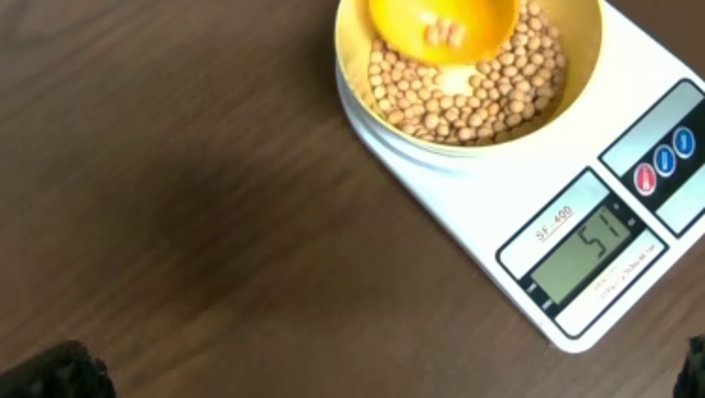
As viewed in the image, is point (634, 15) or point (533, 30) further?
point (634, 15)

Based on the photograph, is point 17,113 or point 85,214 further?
point 17,113

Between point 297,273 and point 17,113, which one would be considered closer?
point 297,273

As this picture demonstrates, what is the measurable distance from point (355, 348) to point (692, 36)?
0.26 metres

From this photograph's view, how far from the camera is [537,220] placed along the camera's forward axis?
29.6cm

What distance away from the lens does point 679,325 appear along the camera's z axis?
0.946 feet

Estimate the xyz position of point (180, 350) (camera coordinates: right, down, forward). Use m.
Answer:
(-0.088, 0.078, 0.325)

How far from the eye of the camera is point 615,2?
347 mm

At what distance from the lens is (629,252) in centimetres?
28.8

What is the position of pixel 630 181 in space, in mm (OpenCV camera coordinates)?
(140, -9, 295)

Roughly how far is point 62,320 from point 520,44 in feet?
0.92

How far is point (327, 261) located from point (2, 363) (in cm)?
18.0

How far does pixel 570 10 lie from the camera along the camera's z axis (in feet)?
0.94

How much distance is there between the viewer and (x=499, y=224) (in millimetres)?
298

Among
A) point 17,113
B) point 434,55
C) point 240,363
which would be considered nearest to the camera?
point 434,55

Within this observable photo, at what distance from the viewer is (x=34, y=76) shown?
39.5cm

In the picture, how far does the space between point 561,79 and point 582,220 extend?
0.229 feet

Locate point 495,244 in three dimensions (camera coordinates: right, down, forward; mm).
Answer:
(70, 22, 296)

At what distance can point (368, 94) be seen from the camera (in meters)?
0.31

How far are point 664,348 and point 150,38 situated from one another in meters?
0.34

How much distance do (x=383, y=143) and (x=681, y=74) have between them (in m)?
0.16

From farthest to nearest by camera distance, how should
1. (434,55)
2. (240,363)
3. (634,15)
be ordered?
(634,15) > (240,363) > (434,55)

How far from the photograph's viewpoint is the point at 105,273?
34.5 cm
